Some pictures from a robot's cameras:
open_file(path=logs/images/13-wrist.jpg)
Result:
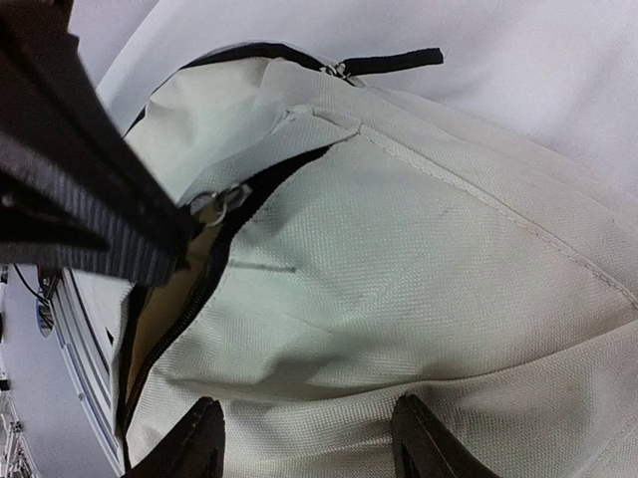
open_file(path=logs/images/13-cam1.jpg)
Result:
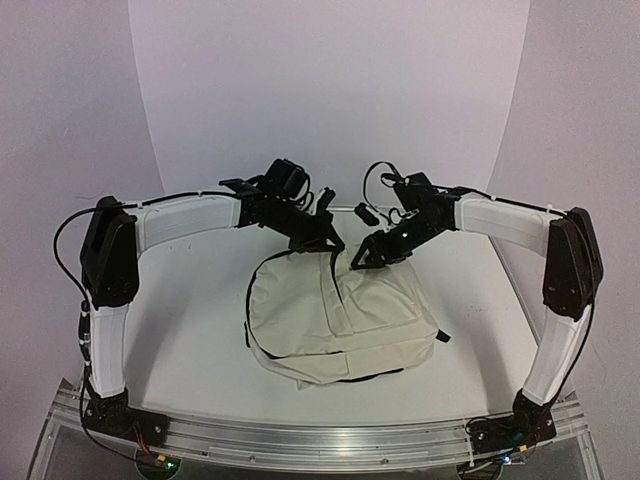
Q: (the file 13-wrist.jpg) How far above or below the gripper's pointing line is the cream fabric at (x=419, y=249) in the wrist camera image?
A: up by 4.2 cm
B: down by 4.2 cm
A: A: up by 4.2 cm
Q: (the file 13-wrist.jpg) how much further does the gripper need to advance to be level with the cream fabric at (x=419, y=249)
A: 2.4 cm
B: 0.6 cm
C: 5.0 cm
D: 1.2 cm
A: A: 2.4 cm
